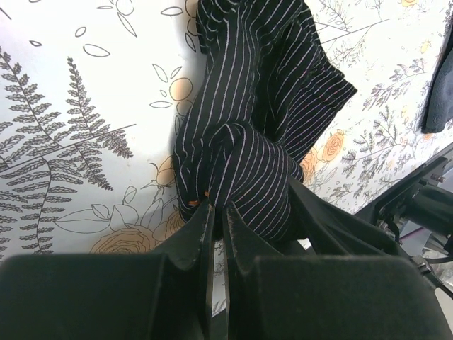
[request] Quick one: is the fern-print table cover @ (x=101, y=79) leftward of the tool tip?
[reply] yes
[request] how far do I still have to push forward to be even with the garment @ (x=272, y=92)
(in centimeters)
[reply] 4.2 centimeters
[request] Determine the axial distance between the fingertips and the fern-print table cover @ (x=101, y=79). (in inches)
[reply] 0.8 inches
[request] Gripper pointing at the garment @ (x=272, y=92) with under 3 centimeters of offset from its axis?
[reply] no
